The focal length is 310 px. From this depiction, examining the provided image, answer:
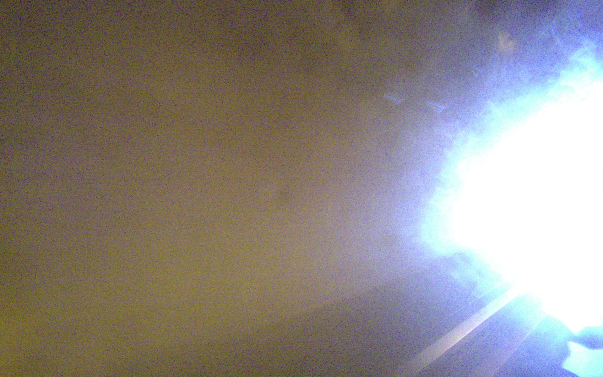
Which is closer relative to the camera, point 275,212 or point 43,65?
point 43,65

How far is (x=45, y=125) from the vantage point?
6.75ft

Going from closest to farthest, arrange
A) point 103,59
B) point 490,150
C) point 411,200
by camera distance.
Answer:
1. point 103,59
2. point 411,200
3. point 490,150

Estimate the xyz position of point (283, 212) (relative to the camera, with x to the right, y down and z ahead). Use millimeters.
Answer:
(-148, 276, 3269)

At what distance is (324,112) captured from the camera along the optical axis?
147 inches

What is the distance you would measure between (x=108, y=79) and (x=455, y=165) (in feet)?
19.6

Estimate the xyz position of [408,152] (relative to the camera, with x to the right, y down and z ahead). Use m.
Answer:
(1.76, -0.49, 4.94)

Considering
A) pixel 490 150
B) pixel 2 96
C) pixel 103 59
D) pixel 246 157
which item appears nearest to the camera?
pixel 2 96

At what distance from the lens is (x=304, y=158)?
3.54 metres

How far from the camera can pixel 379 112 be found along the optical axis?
172 inches

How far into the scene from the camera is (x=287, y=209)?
332 centimetres

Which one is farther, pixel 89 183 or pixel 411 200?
pixel 411 200

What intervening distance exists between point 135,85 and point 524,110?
973 centimetres

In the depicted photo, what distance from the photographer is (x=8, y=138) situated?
2.02 metres

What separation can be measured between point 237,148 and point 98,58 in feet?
4.12

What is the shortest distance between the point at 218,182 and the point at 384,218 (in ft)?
8.43

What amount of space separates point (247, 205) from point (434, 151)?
3.95 metres

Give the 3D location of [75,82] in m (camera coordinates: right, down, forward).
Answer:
(-1.53, -0.68, 2.15)

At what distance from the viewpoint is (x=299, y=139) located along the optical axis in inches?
137

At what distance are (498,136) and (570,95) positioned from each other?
588cm

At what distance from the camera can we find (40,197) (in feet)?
6.71

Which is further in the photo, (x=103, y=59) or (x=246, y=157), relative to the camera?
(x=246, y=157)

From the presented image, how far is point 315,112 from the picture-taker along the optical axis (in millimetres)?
3641
